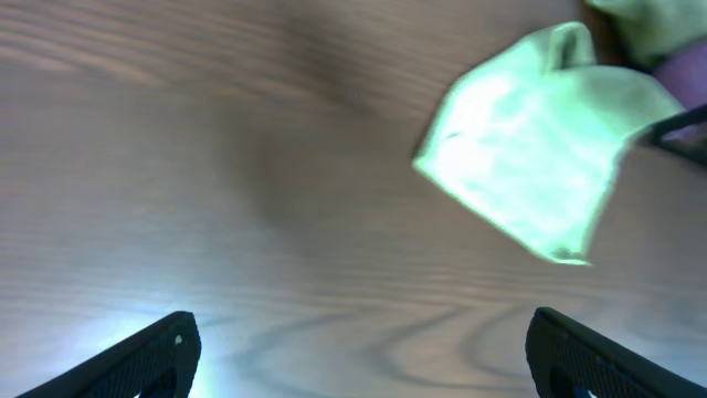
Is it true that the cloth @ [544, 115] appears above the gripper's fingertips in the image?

Yes

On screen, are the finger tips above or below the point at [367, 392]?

Above

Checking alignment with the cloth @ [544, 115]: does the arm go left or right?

Right

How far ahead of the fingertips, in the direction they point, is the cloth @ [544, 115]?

~33.7cm

